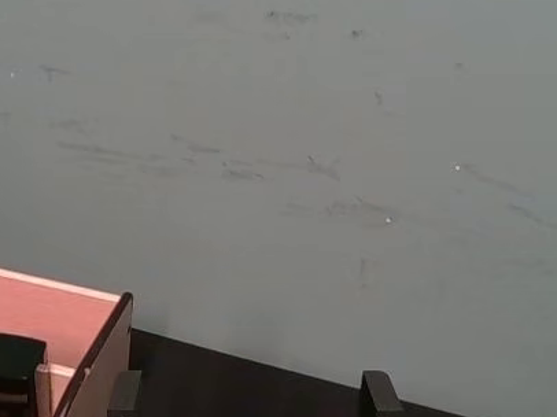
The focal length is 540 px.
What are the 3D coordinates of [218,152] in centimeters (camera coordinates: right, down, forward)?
(-4.7, -4.3, 41.9)

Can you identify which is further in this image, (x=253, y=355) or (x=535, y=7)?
(x=253, y=355)

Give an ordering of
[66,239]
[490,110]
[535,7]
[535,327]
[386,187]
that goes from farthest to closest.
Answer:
[66,239] → [535,327] → [386,187] → [490,110] → [535,7]

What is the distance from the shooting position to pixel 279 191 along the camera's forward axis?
42.5 cm

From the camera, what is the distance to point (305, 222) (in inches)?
17.05

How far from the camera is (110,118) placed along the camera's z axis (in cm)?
42.0

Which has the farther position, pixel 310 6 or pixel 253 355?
pixel 253 355

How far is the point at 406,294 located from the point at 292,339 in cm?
10.8

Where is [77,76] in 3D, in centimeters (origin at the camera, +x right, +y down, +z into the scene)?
(-15.7, -10.3, 40.9)

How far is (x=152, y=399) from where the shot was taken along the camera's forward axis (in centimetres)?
41.1

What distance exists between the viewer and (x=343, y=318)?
0.466 meters

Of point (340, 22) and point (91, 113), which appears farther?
point (91, 113)

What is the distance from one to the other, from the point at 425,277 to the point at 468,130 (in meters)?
0.121

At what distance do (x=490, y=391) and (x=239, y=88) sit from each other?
13.03 inches

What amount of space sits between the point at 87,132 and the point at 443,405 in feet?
1.271

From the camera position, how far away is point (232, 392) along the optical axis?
435mm

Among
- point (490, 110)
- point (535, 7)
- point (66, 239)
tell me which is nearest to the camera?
point (535, 7)

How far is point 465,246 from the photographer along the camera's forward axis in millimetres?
423

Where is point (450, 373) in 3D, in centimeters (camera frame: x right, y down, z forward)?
(14.6, 14.1, 47.3)

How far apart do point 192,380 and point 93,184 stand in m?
0.184

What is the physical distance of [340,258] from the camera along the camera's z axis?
0.442 metres

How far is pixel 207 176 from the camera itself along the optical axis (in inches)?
16.87

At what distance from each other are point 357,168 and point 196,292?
0.181 m
